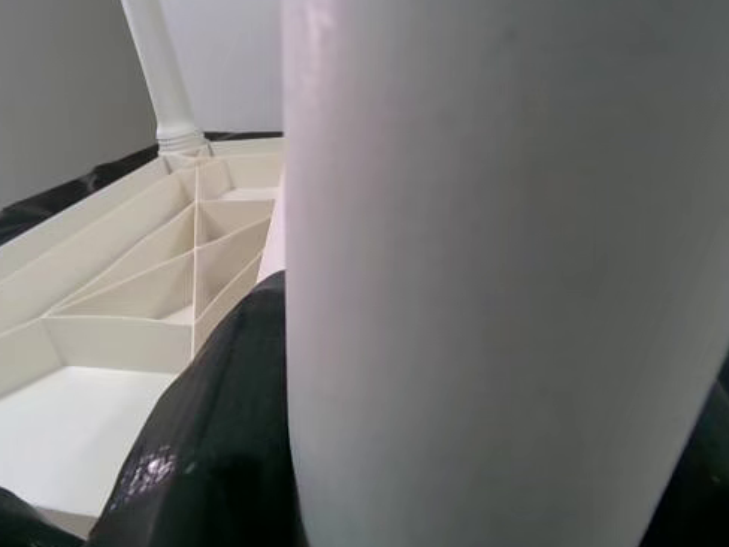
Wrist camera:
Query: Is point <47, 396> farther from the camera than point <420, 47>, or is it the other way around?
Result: I'd go with point <47, 396>.
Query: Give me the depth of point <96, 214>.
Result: It's 21.7 in away.
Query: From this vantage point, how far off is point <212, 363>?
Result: 2.7 in or so.
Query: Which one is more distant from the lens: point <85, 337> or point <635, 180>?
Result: Point <85, 337>, I'd say.
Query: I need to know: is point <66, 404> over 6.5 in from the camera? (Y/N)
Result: Y
